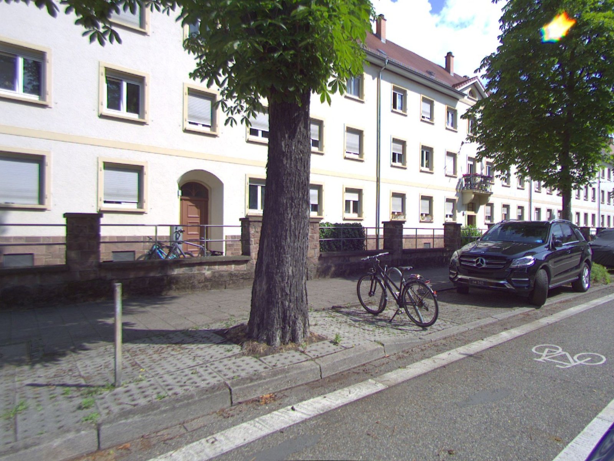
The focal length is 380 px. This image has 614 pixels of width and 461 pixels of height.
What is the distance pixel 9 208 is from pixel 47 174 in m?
1.34

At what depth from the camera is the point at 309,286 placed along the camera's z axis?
29.3 feet

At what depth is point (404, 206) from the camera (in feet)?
72.8

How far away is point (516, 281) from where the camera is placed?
7.36 meters

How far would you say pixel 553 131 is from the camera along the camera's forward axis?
12047mm

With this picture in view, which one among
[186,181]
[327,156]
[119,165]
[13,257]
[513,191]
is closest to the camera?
[13,257]

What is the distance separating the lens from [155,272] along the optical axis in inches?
313

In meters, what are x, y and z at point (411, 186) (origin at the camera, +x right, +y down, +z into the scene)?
(6.23, -2.53, 22.36)

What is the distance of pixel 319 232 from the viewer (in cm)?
1124

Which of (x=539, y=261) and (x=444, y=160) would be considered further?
(x=444, y=160)

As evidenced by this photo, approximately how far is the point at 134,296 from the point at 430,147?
2054 centimetres

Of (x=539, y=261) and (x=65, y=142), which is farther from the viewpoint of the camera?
(x=65, y=142)

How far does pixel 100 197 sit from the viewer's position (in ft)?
41.8

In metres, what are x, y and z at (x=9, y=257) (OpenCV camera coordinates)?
(-8.53, 0.76, 11.42)

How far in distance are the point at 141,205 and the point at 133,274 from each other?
6.55 m

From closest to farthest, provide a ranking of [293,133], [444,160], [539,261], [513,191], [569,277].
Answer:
[293,133] → [539,261] → [569,277] → [444,160] → [513,191]

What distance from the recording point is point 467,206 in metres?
26.1

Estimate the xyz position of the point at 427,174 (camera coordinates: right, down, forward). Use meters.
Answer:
(7.53, -3.38, 23.29)

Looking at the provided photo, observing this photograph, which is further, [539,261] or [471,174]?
[471,174]

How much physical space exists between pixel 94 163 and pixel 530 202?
32.7 metres

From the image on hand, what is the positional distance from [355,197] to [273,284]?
1143 centimetres

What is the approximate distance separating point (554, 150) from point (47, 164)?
15.6 m

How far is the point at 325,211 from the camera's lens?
18.4 m
